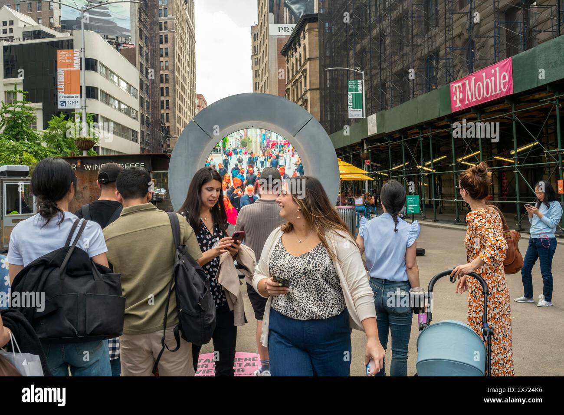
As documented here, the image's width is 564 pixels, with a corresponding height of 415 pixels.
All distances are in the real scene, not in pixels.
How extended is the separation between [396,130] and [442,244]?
32.9 feet

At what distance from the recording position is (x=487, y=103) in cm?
1602

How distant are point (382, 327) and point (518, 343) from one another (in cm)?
249

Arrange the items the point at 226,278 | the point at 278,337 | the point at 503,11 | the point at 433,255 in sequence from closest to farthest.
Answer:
the point at 278,337 → the point at 226,278 → the point at 433,255 → the point at 503,11

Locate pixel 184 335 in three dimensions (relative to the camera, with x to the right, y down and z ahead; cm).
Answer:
(-58, 76, 268)

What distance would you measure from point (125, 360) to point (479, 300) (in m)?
2.52

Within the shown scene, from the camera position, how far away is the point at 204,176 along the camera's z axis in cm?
351

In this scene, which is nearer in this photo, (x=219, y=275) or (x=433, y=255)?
(x=219, y=275)

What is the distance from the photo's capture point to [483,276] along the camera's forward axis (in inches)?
134

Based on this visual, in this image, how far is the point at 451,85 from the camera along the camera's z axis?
57.3 feet

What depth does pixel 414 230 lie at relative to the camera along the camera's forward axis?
12.1 ft

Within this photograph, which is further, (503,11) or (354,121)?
(354,121)

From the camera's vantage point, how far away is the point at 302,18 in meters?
49.1

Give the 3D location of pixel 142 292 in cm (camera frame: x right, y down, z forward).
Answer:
(-84, 51, 270)

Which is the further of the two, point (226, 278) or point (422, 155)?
point (422, 155)

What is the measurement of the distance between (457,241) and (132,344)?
44.0ft

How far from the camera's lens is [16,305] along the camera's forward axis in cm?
210

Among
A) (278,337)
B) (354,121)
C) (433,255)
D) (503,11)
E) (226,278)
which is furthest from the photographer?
(354,121)

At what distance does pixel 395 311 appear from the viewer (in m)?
3.50

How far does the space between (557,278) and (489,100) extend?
866cm

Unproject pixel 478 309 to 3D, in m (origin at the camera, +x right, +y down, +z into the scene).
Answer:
(1.47, 0.76, 3.38)

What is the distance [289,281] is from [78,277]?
44.6 inches

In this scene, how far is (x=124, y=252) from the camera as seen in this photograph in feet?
8.75
